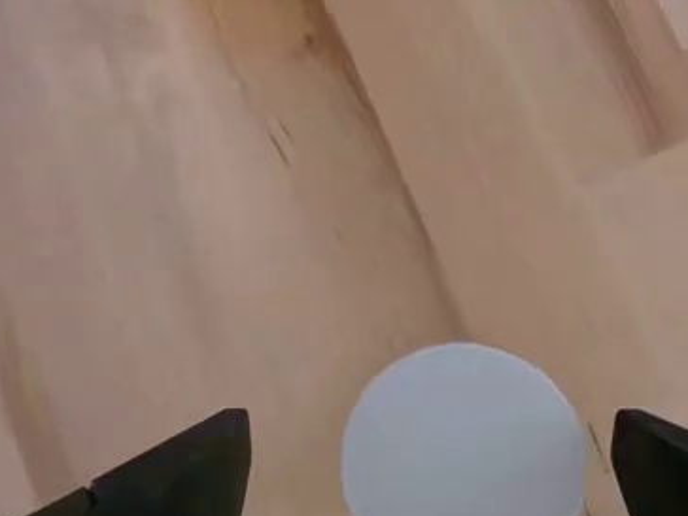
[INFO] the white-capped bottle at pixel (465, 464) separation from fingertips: 0.8cm
